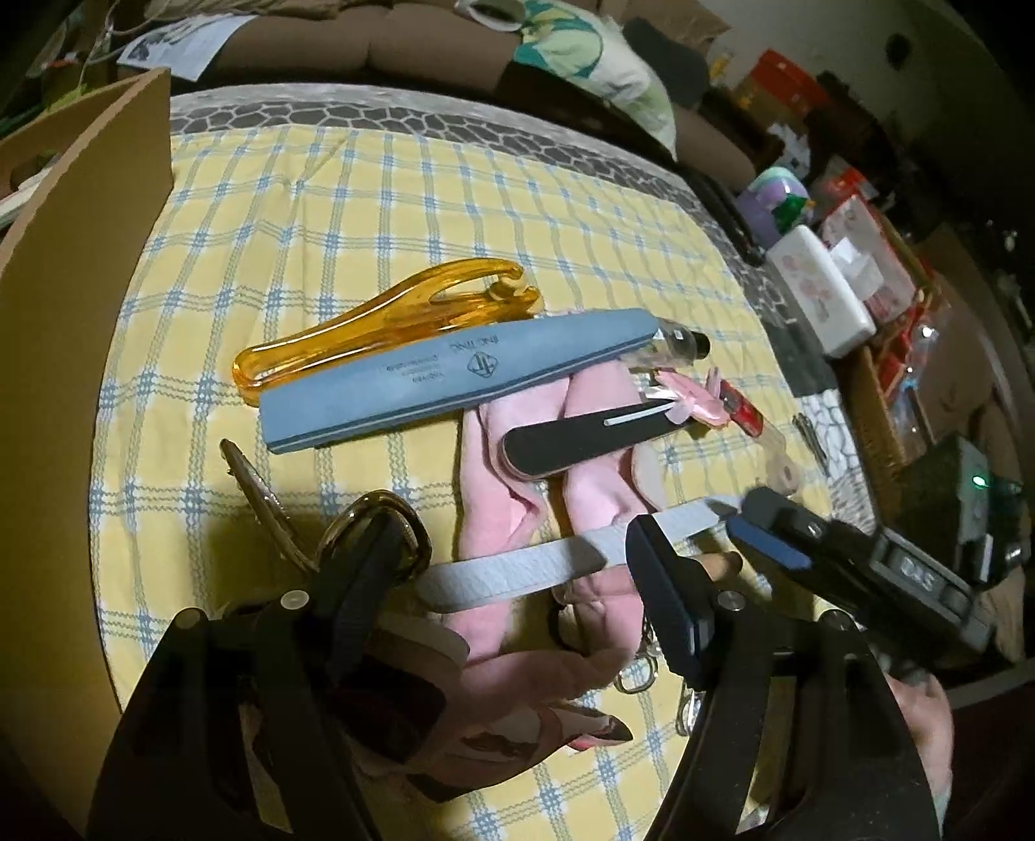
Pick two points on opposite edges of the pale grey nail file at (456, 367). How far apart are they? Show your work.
Physical span: about 3.0 cm
Opposite edges: (448, 333), (467, 407)
Apparent span = sqrt((467 - 448)^2 + (407 - 333)^2) = 76 px
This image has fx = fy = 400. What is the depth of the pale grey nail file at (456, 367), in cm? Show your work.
Depth = focal length * physical span / apparent span = 400 * 3.0 / 76 = 15.8 cm
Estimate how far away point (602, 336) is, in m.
0.166
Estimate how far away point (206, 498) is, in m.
0.109
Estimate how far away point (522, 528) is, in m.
0.141
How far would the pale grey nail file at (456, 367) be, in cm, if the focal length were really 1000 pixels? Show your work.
Depth = focal length * physical span / apparent span = 1000 * 3.0 / 76 = 39.5 cm
